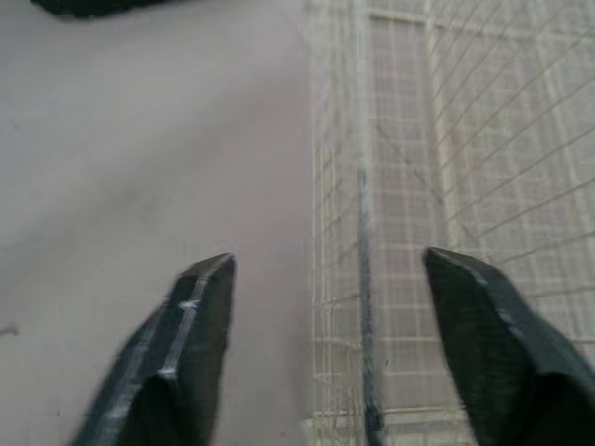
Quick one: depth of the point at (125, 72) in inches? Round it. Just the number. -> 7
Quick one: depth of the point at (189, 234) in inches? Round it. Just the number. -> 7
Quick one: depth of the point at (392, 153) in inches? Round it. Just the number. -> 8
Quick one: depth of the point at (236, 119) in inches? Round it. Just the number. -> 7
